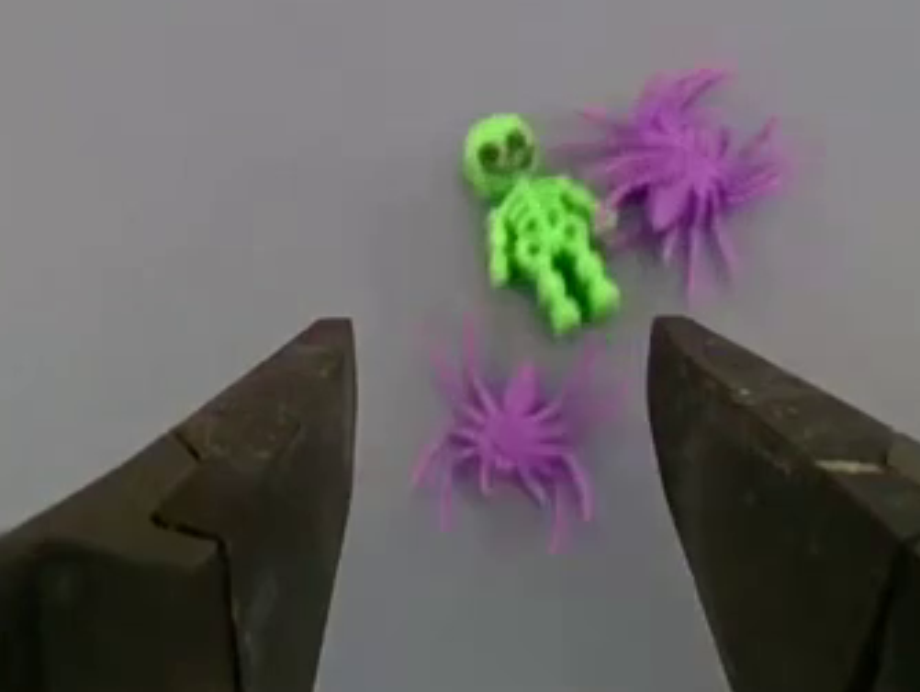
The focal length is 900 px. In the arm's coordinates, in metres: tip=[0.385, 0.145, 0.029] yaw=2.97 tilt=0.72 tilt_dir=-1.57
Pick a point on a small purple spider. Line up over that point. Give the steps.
Small purple spider: at (513, 434)
Going straight down, the gripper lands at: (531, 398)
Offset right in the picture ≈ -0.003 m
Offset up in the picture ≈ -0.006 m
Picture right, in the arm's axes = (cos(yaw), sin(yaw)) = (cos(2.97), sin(2.97)) = (-0.985, 0.171)
Picture up, in the arm's axes = (-sin(yaw), cos(yaw)) = (-0.171, -0.985)
Move = offset right × picture right + offset up × picture up = -0.003 × (-0.985, 0.171) + (-0.006) × (-0.171, -0.985) = (0.004, 0.005) m
Target = tip + move = (0.385, 0.145) + (0.004, 0.005) = (0.389, 0.150) m
Length of the move = √(0.004² + 0.005²) = 0.006 m
Lined up already (within 0.02 m)? 0.006 < 0.02, so yes
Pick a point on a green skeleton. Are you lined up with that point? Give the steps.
Green skeleton: at (544, 216)
Going straight down, the gripper lands at: (531, 398)
Offset right in the picture ≈ 0.002 m
Offset up in the picture ≈ 0.027 m
Picture right, in the arm's axes = (cos(yaw), sin(yaw)) = (cos(2.97), sin(2.97)) = (-0.985, 0.171)
Picture up, in the arm's axes = (-sin(yaw), cos(yaw)) = (-0.171, -0.985)
Move = offset right × picture right + offset up × picture up = 0.002 × (-0.985, 0.171) + 0.027 × (-0.171, -0.985) = (-0.007, -0.026) m
Target = tip + move = (0.385, 0.145) + (-0.007, -0.026) = (0.378, 0.119) m
Length of the move = √((-0.007)² + (-0.026)²) = 0.027 m
Lined up (within 0.02 m)? 0.027 ≥ 0.02, so no
